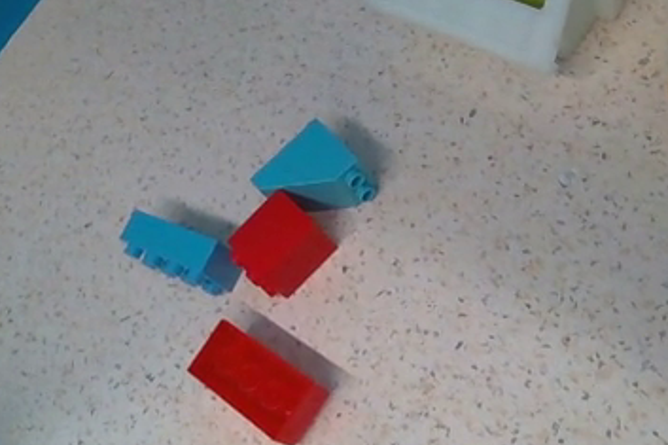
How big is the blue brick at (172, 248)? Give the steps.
Physical size ≈ 6.8 cm
Edge pixels: (126, 229), (237, 276)
Apparent size = √((237 - 126)² + (276 - 229)²) = 121 px
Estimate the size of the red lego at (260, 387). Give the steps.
Physical size ≈ 6.6 cm
Edge pixels: (202, 347), (311, 422)
Apparent size = √((311 - 202)² + (422 - 347)²) = 132 px
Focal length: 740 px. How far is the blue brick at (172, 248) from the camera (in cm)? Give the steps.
Distance from the camera = focal length · physical size / apparent size = 740 · 6.8 / 121 = 41.6 cm
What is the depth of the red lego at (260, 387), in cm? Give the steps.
Distance from the camera = focal length · physical size / apparent size = 740 · 6.6 / 132 = 37.0 cm
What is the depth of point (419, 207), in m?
0.38
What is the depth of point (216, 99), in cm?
46.8
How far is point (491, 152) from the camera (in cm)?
37.3
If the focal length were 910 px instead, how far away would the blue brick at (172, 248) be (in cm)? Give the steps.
Distance from the camera = focal length · physical size / apparent size = 910 · 6.8 / 121 = 51.1 cm
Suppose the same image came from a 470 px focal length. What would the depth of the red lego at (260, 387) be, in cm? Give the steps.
Distance from the camera = focal length · physical size / apparent size = 470 · 6.6 / 132 = 23.5 cm
